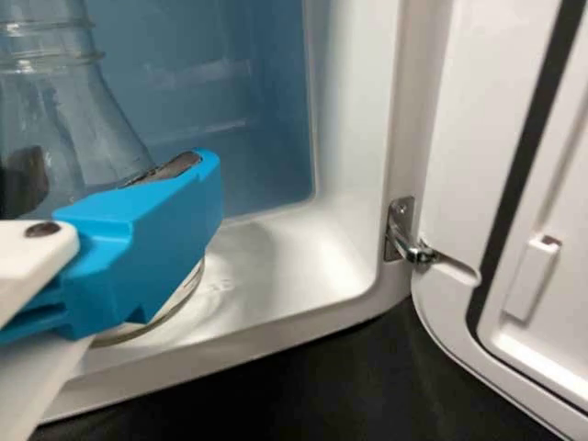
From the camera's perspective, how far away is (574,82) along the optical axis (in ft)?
0.34

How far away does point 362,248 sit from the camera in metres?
0.20

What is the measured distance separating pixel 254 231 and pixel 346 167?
0.237 ft

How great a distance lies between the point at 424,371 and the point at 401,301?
0.04 meters

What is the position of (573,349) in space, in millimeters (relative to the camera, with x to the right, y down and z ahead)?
(99, 45, 142)

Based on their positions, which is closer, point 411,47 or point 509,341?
point 411,47

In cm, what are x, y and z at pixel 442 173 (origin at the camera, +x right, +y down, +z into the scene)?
(5.5, -1.7, 14.6)

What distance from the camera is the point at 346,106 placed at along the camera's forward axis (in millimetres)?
178

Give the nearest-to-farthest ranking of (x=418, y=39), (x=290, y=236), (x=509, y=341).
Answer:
(x=418, y=39)
(x=509, y=341)
(x=290, y=236)

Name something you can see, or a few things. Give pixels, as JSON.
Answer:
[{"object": "clear glass conical flask", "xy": [55, 120]}]

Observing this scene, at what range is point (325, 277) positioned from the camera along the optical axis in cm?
20.5

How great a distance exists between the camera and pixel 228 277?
21.1cm

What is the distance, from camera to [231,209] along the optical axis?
10.01 inches

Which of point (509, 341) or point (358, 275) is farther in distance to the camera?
point (358, 275)

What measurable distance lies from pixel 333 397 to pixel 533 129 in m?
0.14

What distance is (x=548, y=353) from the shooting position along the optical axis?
0.492 ft

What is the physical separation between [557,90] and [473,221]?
2.00 inches

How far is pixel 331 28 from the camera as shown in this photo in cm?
17.3
